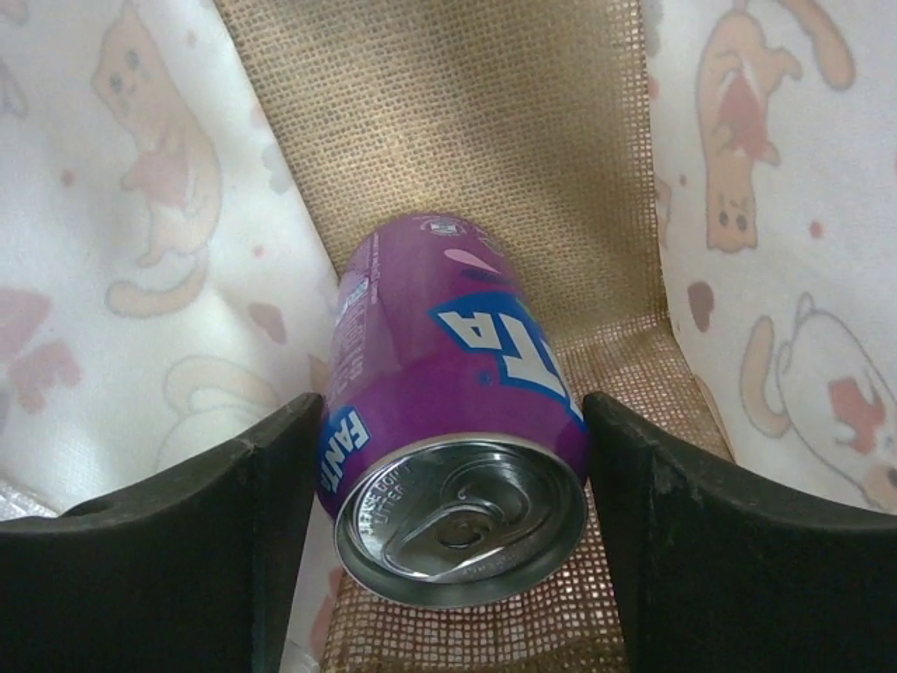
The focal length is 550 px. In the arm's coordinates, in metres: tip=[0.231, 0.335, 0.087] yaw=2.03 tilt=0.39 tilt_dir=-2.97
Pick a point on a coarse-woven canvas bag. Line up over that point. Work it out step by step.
Coarse-woven canvas bag: at (464, 126)
Going straight down, the gripper lands at: (453, 402)
Gap right in the picture: about 0.012 m
Gap up in the picture: about 0.060 m
Picture right, in the arm's axes = (cos(yaw), sin(yaw)) = (cos(2.03), sin(2.03)) = (-0.443, 0.896)
Picture up, in the arm's axes = (-sin(yaw), cos(yaw)) = (-0.896, -0.443)
Move = gap right * picture right + gap up * picture up = 0.012 * (-0.443, 0.896) + 0.060 * (-0.896, -0.443) = (-0.059, -0.016) m
New position = tip + move = (0.231, 0.335) + (-0.059, -0.016) = (0.172, 0.319) m
Distance to move = sqrt((-0.059)^2 + (-0.016)^2) = 0.061 m
Lined up to begin with (within 0.02 m)? 0.061 >= 0.02, so no
